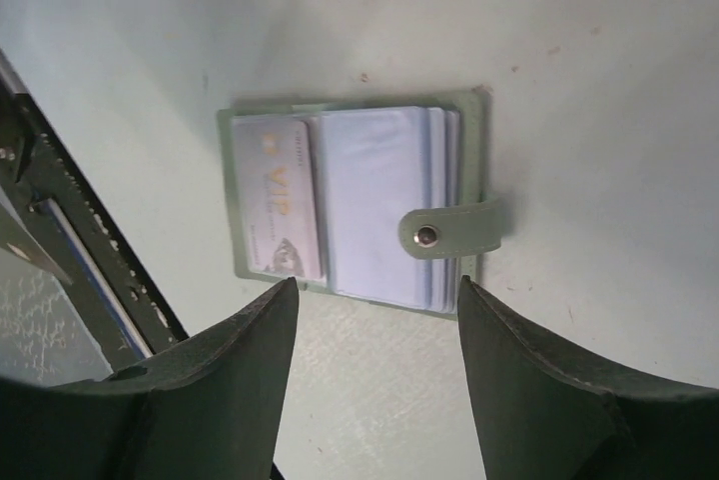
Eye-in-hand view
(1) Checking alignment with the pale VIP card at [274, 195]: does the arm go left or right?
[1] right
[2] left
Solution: 2
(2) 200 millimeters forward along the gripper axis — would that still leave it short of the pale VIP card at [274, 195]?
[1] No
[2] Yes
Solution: 1
